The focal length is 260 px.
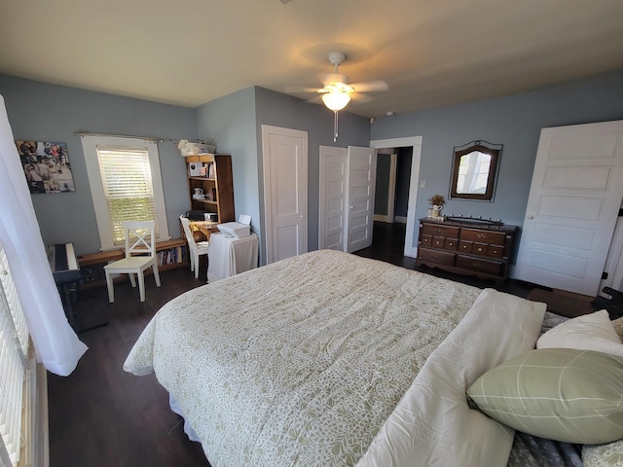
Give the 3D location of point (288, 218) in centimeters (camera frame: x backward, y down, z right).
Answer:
(-372, -22, -33)

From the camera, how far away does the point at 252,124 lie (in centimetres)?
314

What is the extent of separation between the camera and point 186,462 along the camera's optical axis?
1.40m

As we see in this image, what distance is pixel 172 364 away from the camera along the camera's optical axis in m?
1.32

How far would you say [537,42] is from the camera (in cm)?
201

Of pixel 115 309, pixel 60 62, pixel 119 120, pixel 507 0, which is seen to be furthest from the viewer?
pixel 119 120

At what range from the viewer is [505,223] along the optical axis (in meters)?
3.73

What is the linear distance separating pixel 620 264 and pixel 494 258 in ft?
3.77

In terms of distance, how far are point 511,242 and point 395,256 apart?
5.77 ft

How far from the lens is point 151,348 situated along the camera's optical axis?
1568 mm

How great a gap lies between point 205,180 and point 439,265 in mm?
3912

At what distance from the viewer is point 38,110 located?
2.94 metres

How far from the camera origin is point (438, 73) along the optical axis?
2.63 meters

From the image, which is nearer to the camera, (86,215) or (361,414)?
(361,414)

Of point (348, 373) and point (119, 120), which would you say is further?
point (119, 120)

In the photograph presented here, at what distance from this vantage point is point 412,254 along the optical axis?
4.69 meters

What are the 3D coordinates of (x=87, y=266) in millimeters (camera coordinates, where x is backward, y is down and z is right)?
(-3312, 419, -2883)

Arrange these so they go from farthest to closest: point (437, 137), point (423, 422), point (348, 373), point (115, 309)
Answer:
point (437, 137)
point (115, 309)
point (348, 373)
point (423, 422)

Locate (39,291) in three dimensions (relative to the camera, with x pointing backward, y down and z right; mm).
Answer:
(-1644, 369, -1735)

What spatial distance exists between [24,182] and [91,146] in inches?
77.0

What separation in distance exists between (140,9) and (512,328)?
282cm

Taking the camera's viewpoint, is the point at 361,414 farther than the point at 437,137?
No

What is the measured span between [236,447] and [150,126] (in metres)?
4.16
